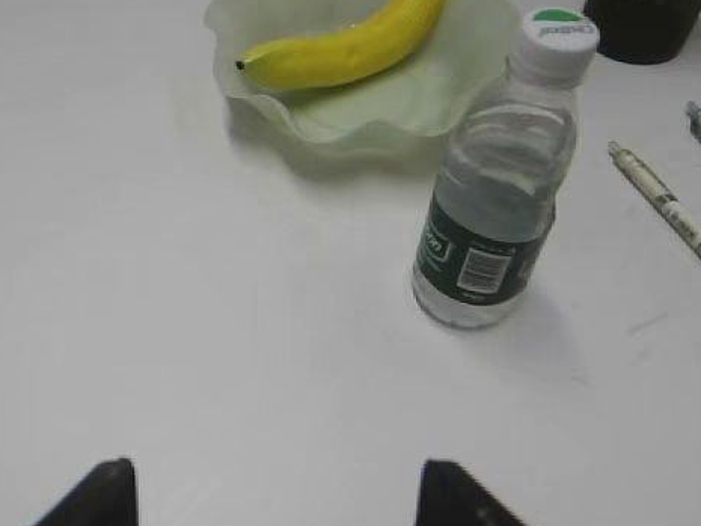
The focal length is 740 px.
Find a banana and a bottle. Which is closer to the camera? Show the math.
Banana: at (350, 55), depth ≈ 51.2 cm
Bottle: at (504, 169), depth ≈ 32.6 cm
Compare the depths: 32.6 < 51.2
Closer to the camera: bottle
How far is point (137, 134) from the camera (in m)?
0.510
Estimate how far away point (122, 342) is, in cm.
40.9
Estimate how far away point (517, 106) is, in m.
0.315
